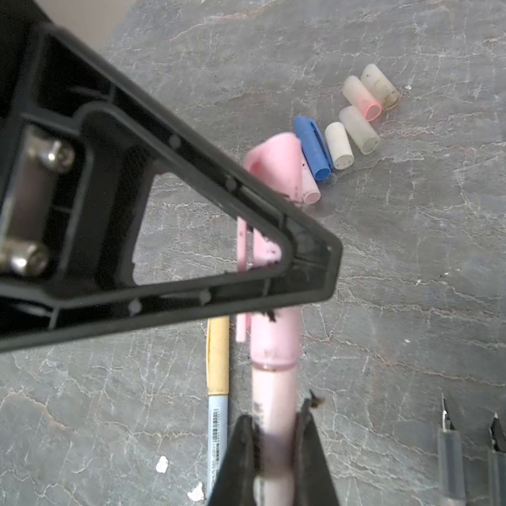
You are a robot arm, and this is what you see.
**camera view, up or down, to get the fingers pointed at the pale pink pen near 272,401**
up

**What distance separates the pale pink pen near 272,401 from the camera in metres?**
0.087 meters

